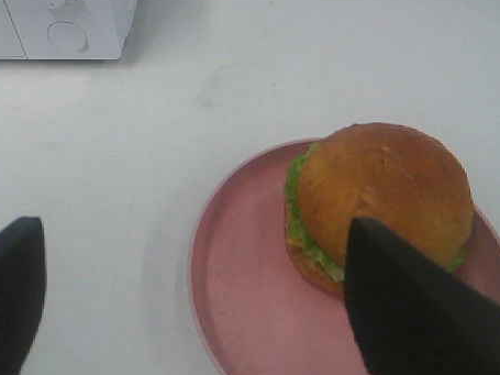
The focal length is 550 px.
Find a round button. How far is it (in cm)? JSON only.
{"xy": [67, 35], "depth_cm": 50.5}
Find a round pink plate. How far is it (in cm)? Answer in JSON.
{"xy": [252, 310], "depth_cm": 36.9}
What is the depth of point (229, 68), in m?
0.529
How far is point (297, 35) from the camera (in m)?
0.557
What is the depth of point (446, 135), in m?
0.460
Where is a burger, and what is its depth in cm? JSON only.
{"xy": [380, 199], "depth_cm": 32.0}
